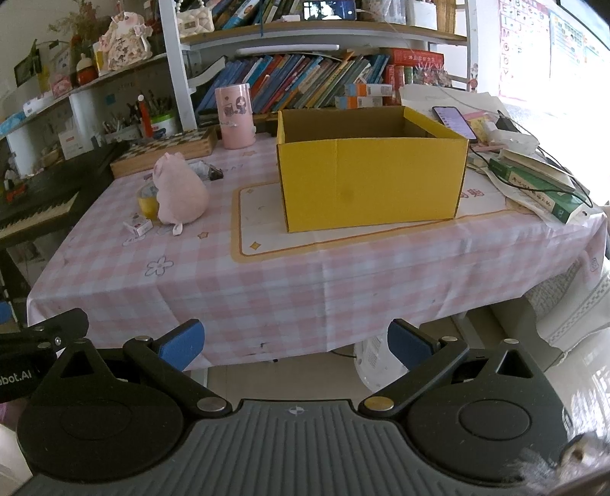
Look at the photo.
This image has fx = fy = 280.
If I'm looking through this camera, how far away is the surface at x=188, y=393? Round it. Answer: 6 cm
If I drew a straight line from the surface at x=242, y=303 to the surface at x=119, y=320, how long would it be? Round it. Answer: 19 cm
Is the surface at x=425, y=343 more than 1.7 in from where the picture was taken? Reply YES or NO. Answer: YES
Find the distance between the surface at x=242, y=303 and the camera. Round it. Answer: 34 cm
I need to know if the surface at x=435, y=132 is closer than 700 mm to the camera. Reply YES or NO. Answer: YES
